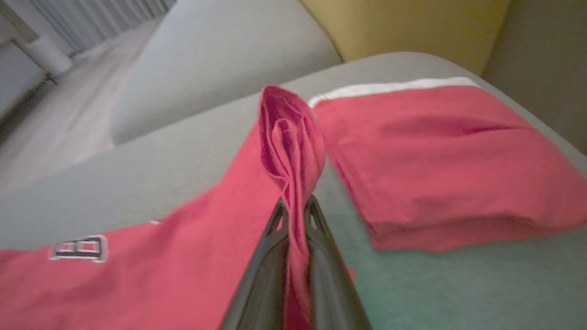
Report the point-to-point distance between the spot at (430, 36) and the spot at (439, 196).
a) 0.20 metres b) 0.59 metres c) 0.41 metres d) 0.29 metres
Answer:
c
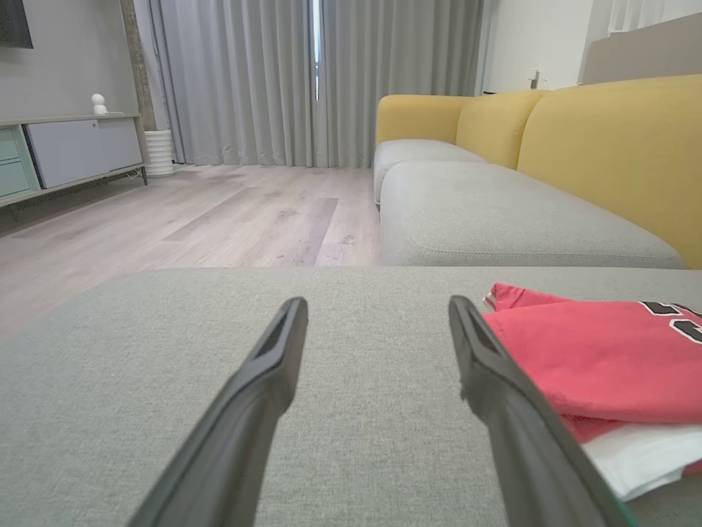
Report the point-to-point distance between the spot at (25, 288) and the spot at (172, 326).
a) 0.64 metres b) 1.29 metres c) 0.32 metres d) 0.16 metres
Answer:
b
